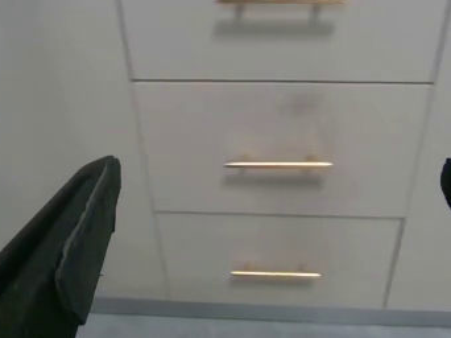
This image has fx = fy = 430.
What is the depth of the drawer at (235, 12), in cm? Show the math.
Actual size ≈ 38.5 cm
Edges: (123, 12), (443, 12)
Apparent size = 443 - 123 = 320 px
Distance = focal length · actual size / apparent size = 430 · 38.5 / 320 = 51.7 cm
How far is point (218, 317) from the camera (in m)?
0.883
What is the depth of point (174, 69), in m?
0.562
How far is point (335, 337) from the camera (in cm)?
84.1
